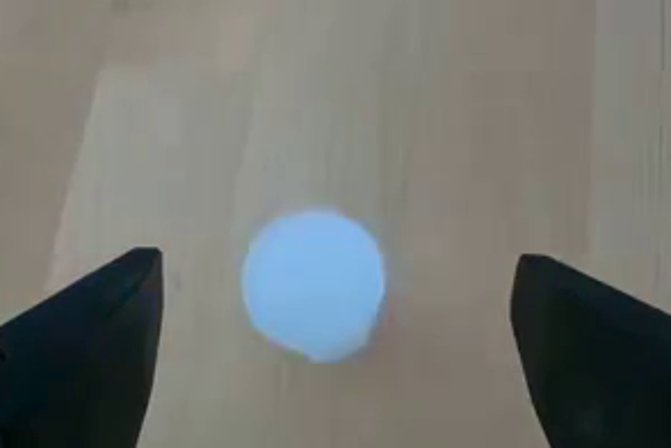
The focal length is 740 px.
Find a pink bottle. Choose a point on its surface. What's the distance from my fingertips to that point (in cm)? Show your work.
Where the fingertips would meet: pixel (342, 289), depth ≈ 11.0 cm
Pink bottle: pixel (313, 282), depth ≈ 13.3 cm
Ahead = object depth - fingertip depth = 13.3 - 11.0 = 2.3 cm
Right of the fingertips ≈ -0.3 cm
Down from the fingertips ≈ 0.3 cm
Distance = √(ahead² + right² + down²) = √(2.3² + (-0.3)² + 0.3²) = 2.3 cm
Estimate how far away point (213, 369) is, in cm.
19.1
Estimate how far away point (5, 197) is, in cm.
21.3
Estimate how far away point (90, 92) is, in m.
0.221
